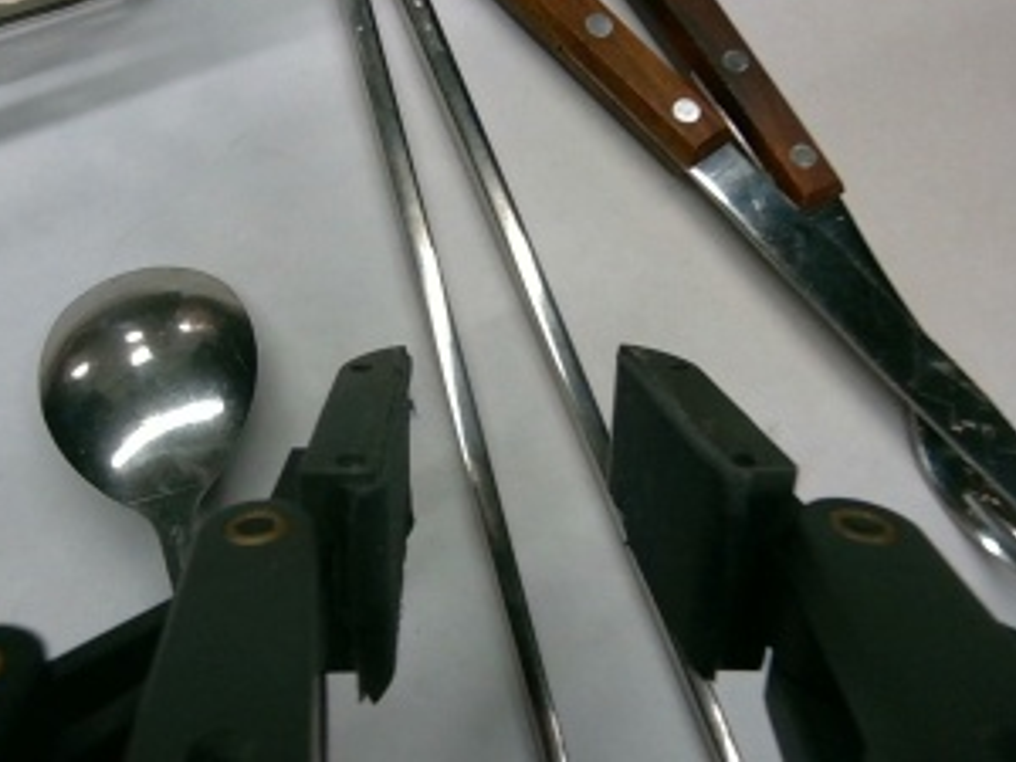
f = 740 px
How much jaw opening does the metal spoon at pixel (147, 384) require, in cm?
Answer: 3.8 cm.
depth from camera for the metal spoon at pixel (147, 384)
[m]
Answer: 0.124 m.
